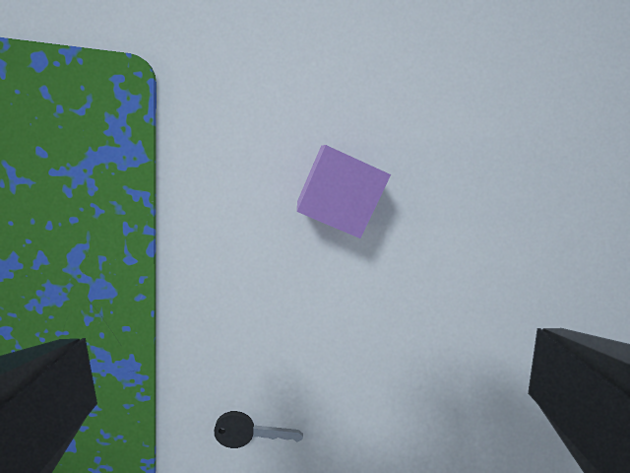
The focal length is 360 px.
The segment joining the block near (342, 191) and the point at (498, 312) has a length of 119 millimetres.
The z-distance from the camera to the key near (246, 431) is 203 millimetres.
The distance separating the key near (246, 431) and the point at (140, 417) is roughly 59 millimetres.
